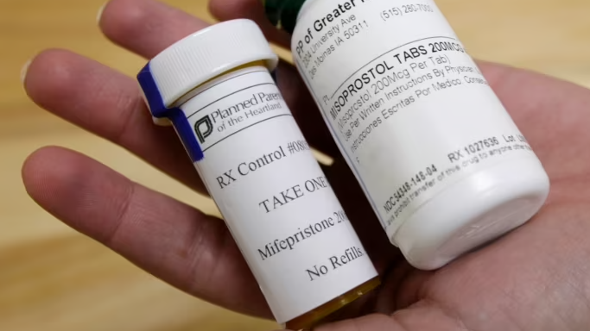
<question>What is the maximum extent of the white bottle cap near (202, 62)? Round it. Tell me briefly.</question>
<answer>It comes to about 0.03 m.</answer>
<question>Tell me the distance from the viewpoint to the pill bottle near (391, 77). Round it. Tell me briefly.</question>
<answer>That's 0.24 m.</answer>
